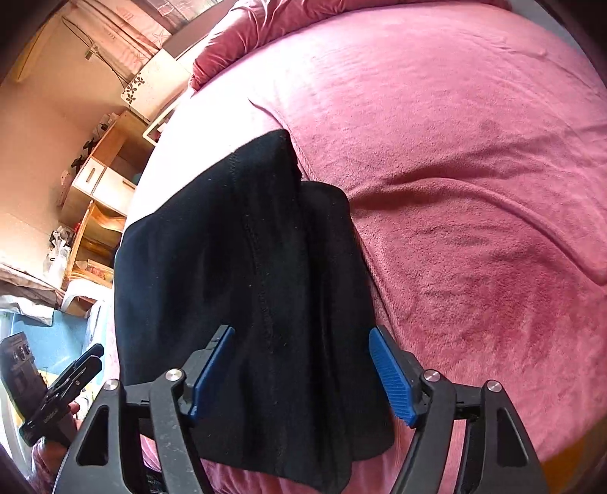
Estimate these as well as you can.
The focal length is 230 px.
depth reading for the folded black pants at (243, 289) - 0.156 metres
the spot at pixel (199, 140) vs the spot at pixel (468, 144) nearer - the spot at pixel (468, 144)
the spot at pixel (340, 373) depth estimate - 0.120 metres
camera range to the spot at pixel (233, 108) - 0.401 metres
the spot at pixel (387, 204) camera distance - 0.161 metres
